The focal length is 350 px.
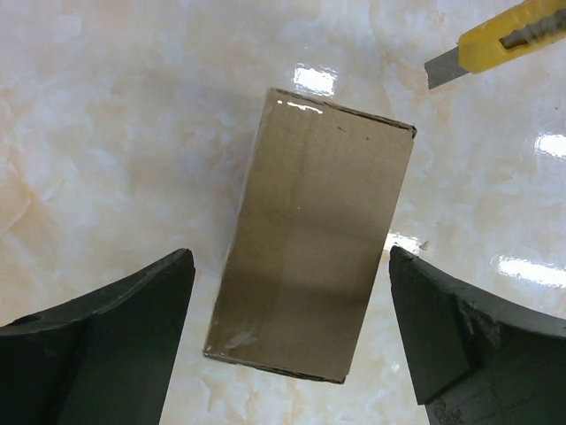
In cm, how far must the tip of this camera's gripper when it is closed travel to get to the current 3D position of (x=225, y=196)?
9.8

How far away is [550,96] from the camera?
0.242 meters

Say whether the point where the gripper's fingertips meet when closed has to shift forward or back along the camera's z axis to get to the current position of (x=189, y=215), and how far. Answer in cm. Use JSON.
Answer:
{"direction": "forward", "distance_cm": 8.2}

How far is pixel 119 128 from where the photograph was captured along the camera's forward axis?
0.222m

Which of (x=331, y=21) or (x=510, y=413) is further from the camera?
(x=331, y=21)

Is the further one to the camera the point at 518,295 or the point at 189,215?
the point at 518,295

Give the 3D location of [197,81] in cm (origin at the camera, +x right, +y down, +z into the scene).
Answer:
(-5.8, -8.5, 22.2)

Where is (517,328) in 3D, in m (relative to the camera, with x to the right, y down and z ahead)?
(0.045, 0.022, 0.066)

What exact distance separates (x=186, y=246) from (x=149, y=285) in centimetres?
13.3

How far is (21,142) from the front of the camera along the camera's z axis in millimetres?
218

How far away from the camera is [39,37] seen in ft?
0.696

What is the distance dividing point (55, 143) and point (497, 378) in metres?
0.256

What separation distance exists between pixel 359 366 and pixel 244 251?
0.170m

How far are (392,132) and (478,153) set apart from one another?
0.473 feet

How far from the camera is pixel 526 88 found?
240 millimetres

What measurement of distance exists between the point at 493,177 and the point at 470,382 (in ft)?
0.676

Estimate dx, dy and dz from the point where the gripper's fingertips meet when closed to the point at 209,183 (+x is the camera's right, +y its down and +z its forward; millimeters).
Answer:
(-53, -39, 81)

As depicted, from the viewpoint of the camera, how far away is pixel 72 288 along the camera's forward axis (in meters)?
0.231

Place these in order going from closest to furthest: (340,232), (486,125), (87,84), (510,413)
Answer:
1. (510,413)
2. (340,232)
3. (87,84)
4. (486,125)

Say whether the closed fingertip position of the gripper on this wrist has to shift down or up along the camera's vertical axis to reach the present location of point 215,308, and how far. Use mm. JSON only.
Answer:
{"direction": "down", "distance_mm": 19}

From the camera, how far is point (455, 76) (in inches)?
6.36

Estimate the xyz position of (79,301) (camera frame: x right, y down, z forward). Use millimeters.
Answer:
(-55, 23, 90)

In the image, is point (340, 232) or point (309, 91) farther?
point (309, 91)

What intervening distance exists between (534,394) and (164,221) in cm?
21.3

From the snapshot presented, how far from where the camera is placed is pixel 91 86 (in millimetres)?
218

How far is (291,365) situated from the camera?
14.1 centimetres

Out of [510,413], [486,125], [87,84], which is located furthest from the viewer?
[486,125]
